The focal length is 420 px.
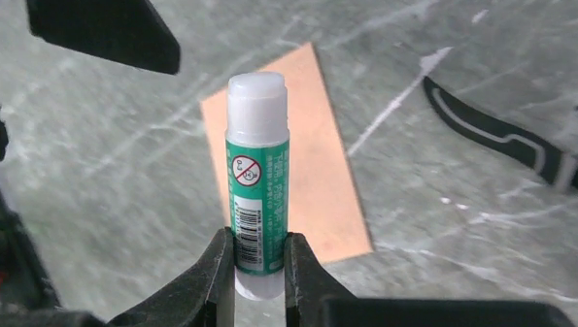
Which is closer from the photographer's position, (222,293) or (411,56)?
(222,293)

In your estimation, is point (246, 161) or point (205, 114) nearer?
point (246, 161)

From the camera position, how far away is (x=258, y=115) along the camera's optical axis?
11.9 cm

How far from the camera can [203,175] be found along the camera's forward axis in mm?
365

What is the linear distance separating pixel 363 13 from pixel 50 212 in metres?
0.395

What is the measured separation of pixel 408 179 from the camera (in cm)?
28.1

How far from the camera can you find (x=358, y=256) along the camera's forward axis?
0.956 ft

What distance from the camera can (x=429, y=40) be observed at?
0.285m

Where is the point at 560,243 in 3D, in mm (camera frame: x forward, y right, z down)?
(237, 153, 45)

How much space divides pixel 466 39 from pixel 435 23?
23 mm

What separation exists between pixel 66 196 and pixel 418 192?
37.4cm

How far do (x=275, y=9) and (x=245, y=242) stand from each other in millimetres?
258

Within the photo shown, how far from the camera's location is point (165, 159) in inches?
15.28

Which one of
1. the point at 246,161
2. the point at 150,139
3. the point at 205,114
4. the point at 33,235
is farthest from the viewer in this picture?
the point at 33,235

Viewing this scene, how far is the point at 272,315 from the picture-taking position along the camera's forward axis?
0.318 meters

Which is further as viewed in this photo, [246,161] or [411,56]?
[411,56]

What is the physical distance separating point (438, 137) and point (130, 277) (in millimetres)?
304

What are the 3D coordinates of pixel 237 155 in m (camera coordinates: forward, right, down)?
(0.123, -0.015, -0.002)

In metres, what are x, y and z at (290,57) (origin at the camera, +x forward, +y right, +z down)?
(0.333, 0.001, -0.082)

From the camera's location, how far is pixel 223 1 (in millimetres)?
373

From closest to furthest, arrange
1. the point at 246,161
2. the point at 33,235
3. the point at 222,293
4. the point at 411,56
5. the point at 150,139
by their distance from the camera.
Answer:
the point at 222,293 → the point at 246,161 → the point at 411,56 → the point at 150,139 → the point at 33,235

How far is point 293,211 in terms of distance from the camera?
31.6 centimetres

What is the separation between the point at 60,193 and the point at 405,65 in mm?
386
